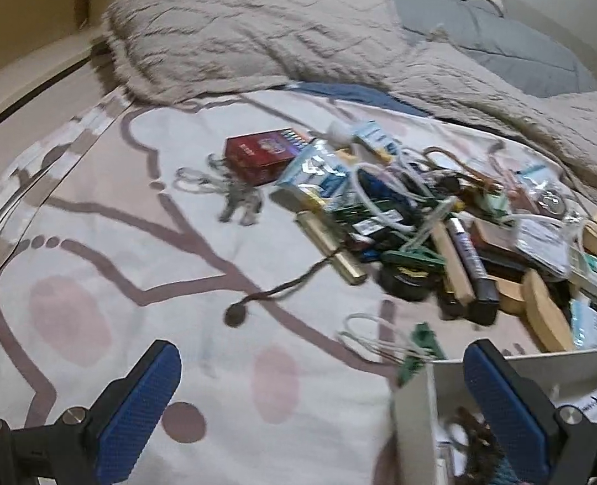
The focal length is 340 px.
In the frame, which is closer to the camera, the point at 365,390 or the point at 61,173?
the point at 365,390

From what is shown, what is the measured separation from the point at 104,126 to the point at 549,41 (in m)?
1.227

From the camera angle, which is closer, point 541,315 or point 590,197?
point 541,315

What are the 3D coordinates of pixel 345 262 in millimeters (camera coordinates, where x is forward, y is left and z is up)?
(258, -35, -15)

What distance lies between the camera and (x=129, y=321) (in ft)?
0.589

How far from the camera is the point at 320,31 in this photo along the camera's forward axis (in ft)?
1.823

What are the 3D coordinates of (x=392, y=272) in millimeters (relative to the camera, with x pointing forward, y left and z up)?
(253, -72, -23)

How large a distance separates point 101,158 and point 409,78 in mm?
540

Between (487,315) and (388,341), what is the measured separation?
0.093 meters

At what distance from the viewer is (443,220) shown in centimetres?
28.1

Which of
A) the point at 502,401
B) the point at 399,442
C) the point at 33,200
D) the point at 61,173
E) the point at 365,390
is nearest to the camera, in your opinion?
the point at 502,401

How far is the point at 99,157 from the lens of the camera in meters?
0.275

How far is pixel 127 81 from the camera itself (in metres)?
0.361

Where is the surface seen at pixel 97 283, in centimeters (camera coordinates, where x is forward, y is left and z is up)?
(18.9, 12.8, -2.5)

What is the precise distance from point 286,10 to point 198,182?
0.453 metres

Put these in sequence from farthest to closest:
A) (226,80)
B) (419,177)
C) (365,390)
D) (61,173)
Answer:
(226,80) > (419,177) > (61,173) > (365,390)

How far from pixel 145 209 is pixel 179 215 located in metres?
0.029

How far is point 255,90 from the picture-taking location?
18.77 inches

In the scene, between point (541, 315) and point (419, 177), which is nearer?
point (541, 315)

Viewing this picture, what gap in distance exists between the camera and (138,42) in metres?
0.392

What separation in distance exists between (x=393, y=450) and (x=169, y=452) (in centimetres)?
11.8

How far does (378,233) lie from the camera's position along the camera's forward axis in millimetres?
273

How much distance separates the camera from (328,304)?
230 mm
